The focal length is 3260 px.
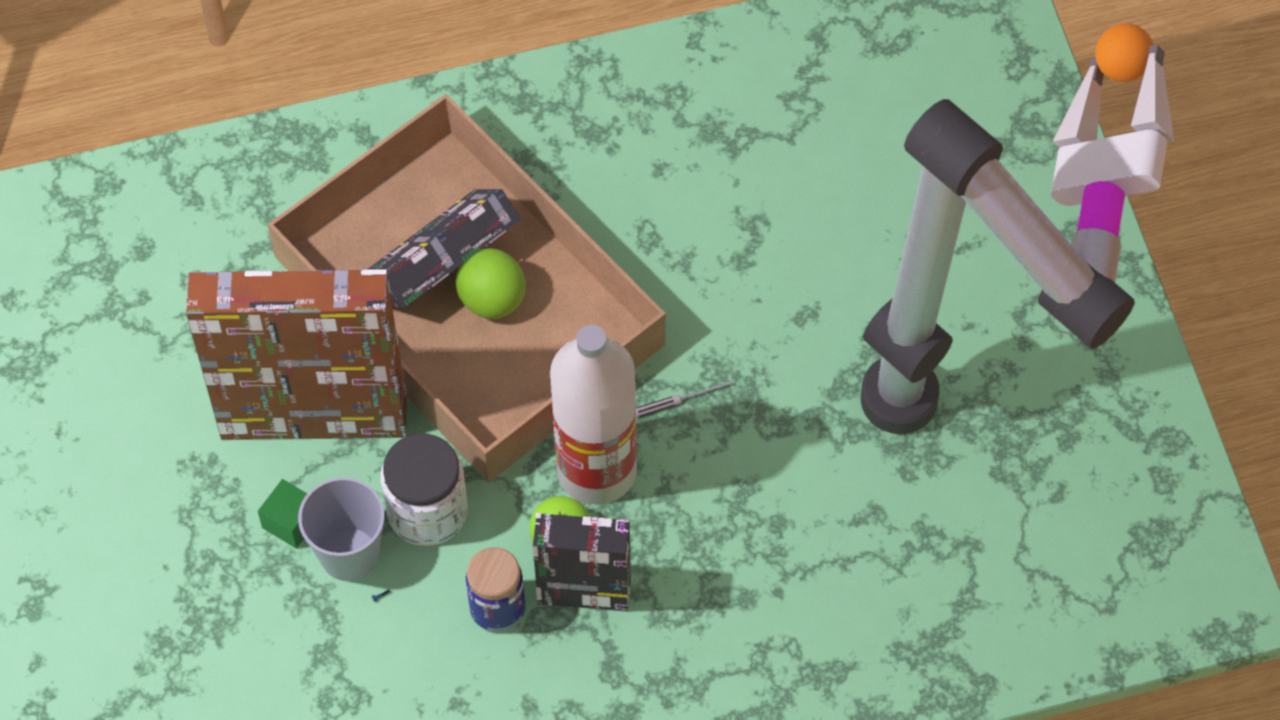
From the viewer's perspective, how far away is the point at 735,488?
11.753ft

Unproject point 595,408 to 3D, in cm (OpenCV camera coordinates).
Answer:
(-4.6, 5.0, 336.6)

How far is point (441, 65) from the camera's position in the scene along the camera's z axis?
456.1cm

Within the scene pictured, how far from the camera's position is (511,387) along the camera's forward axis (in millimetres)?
3638

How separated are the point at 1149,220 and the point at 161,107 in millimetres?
1372

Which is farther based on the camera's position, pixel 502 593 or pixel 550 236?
pixel 550 236

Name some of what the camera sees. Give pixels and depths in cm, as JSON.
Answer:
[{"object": "box", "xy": [582, 561], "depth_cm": 340.6}]

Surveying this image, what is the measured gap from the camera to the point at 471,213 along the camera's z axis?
363.2 centimetres

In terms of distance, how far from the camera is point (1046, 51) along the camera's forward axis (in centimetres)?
383.9

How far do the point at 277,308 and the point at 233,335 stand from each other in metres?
0.07

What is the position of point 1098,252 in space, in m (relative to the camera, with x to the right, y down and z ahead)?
(0.458, -0.107, 3.256)

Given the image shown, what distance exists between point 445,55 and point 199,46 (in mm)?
346

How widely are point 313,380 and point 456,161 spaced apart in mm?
405

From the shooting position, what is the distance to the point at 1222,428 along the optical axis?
14.090 ft

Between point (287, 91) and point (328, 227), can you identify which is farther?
point (287, 91)

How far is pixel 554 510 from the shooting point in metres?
3.50

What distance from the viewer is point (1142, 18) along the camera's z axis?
4589mm

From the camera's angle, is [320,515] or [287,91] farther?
[287,91]
